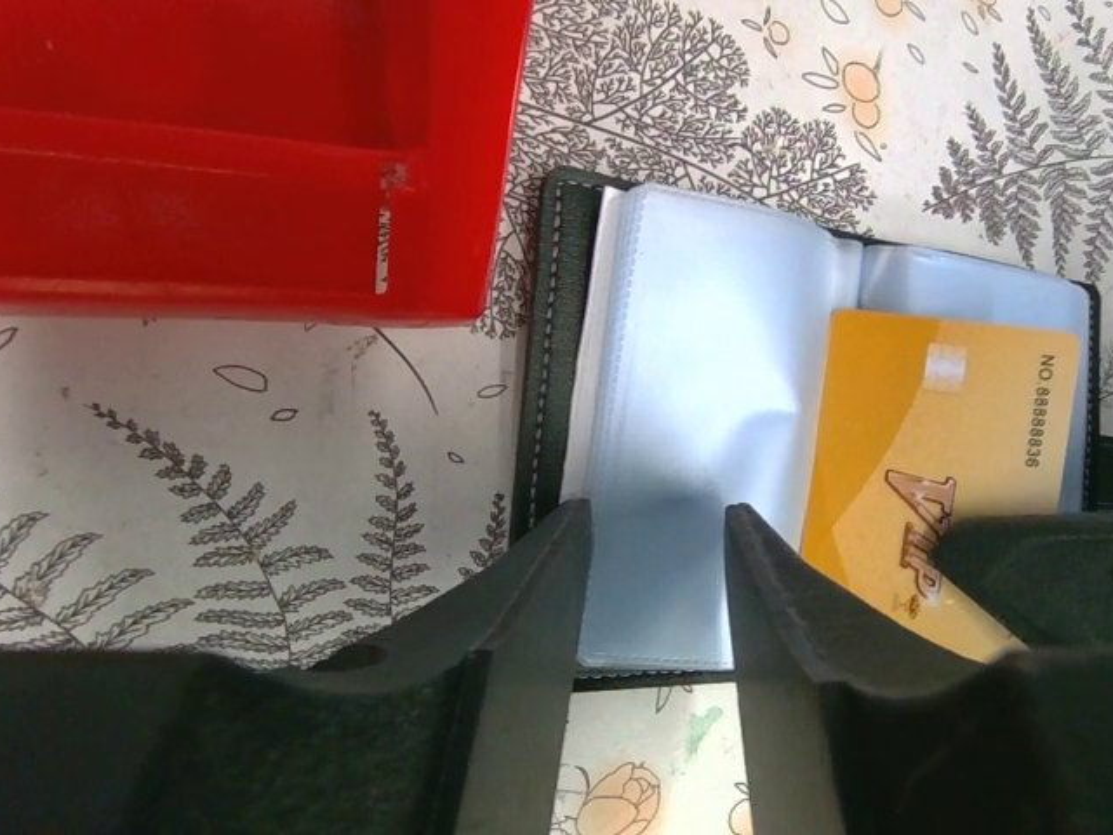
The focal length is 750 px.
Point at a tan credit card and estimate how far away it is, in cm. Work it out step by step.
Pixel: (946, 395)
Endpoints: (814, 467), (1058, 501)
Size in the image = √((1058 - 814)² + (501 - 467)²) = 246 px
Real size ≈ 5.4 cm
Depth = focal length · real size / size in the image = 750 · 5.4 / 246 = 16.5 cm
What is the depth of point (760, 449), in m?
0.160
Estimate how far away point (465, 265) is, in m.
0.109
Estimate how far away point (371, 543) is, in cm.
13.9
